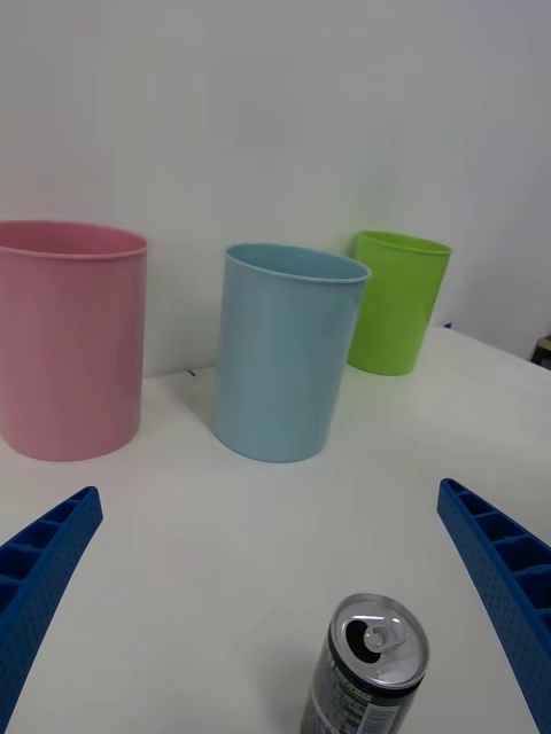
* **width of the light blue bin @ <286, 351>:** 14.5 cm
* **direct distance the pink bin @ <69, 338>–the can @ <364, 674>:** 36.7 cm
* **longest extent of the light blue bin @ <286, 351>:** 26.9 cm
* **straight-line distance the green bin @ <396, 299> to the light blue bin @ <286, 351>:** 34.8 cm
